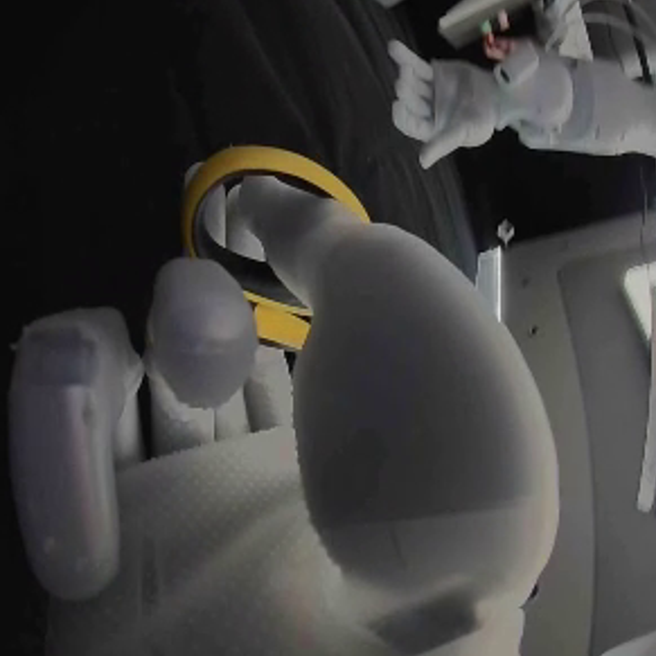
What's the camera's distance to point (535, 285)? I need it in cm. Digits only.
204.8
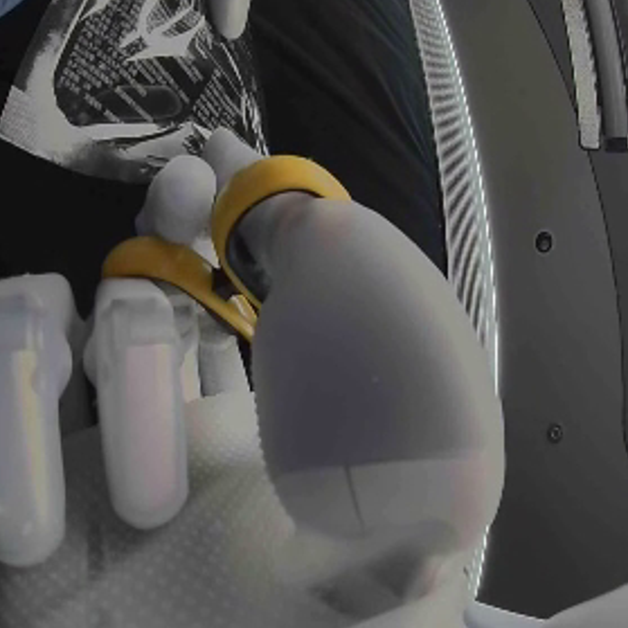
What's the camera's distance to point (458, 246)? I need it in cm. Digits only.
138.2
